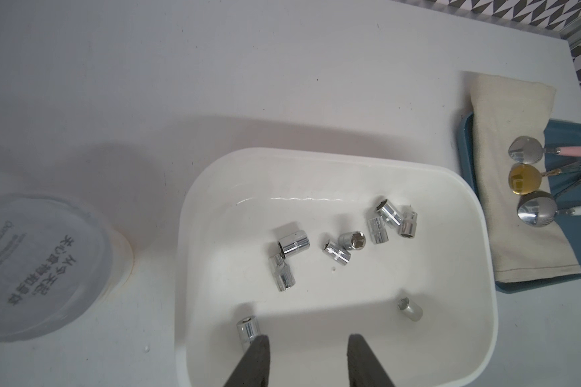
What's the approach-axis offset to the stubby chrome socket located at (295,243) from the fingertips? Answer in millimetres. Number only. 111
Along the approach axis only, how far from the fingertips to the short socket located at (386,210)? Answer in millimetres. Number only. 151
Lateral shift needed to align the end effector with the short socket located at (386,210)? Answer in millimetres. Number only. Count right as positive. 99
